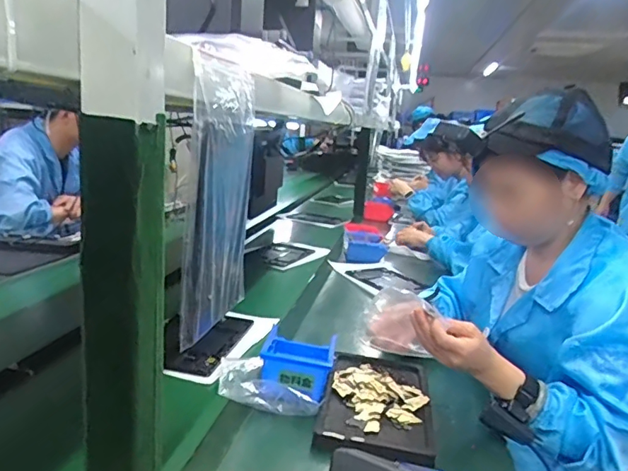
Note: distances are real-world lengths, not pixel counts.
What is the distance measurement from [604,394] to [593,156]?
0.338m

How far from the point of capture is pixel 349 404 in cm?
72.2

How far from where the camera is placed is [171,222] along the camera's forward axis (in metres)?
0.501

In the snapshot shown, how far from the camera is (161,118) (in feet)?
1.147

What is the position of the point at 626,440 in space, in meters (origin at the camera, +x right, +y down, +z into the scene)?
(0.400, 0.262, 0.651)

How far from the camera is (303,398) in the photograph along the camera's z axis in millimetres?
687

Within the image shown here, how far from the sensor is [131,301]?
34.5 cm

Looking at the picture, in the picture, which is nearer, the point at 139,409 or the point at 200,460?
the point at 139,409

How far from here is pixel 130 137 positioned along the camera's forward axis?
12.76 inches

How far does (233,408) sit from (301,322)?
0.316 meters

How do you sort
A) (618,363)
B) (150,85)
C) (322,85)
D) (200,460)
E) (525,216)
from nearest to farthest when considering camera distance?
(150,85) < (200,460) < (618,363) < (525,216) < (322,85)

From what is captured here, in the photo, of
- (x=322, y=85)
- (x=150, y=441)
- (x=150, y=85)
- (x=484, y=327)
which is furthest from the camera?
(x=322, y=85)

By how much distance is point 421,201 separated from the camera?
1956mm

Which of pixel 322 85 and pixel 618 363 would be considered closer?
pixel 618 363

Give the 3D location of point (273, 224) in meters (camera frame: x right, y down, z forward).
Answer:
(-0.167, -0.045, 2.092)

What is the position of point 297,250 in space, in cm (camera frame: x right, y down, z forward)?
(-5.2, 4.7, 158.2)

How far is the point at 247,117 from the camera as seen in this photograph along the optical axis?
0.621 meters

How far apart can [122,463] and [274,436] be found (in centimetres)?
30.3

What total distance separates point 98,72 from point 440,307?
0.783m

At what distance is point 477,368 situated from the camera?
2.307ft

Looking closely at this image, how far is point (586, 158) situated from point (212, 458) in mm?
659

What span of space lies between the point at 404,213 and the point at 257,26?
1215 mm
